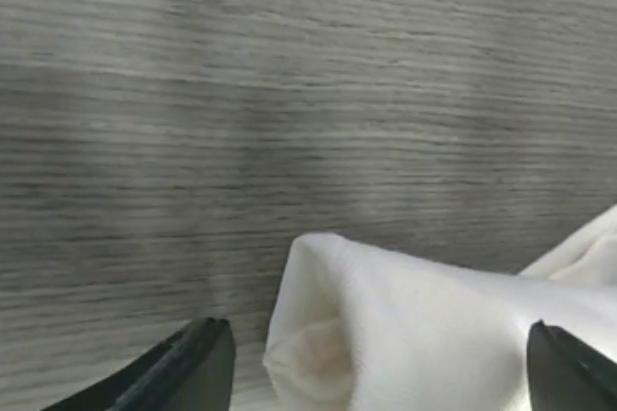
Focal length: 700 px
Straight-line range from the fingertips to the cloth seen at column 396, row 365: 0.01 m.
